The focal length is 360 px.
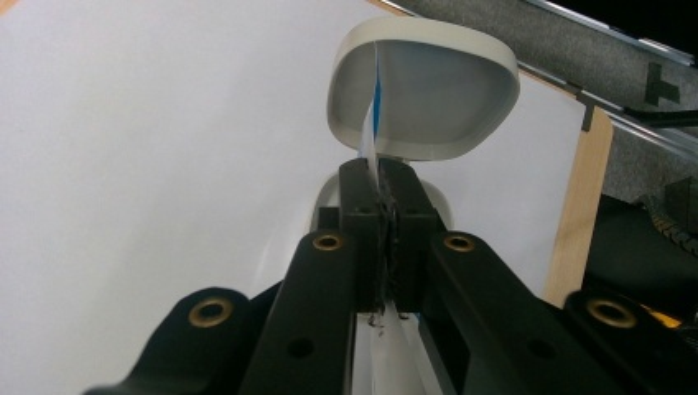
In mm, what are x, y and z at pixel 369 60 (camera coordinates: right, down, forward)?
(8, -51, 134)

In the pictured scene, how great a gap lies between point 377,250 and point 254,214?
0.659 feet

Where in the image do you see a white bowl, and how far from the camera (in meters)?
(423,99), 0.153 meters

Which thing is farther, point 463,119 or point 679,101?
point 679,101

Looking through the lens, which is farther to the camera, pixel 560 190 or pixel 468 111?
pixel 560 190

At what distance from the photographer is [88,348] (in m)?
0.228

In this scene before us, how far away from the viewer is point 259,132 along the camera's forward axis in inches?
11.73

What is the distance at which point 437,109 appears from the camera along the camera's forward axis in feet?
0.518

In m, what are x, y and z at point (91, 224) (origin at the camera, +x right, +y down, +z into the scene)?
(-0.184, 0.020, 0.253)

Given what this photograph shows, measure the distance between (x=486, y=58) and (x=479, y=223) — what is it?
0.202m

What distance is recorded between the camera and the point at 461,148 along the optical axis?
0.584 ft

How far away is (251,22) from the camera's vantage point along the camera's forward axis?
33.6 centimetres

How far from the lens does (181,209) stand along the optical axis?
26.7cm

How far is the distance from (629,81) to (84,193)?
1.614 m

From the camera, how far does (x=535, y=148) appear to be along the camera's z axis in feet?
1.098

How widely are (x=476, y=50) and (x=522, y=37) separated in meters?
1.374

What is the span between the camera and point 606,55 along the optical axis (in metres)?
1.286

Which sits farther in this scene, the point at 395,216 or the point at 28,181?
the point at 28,181
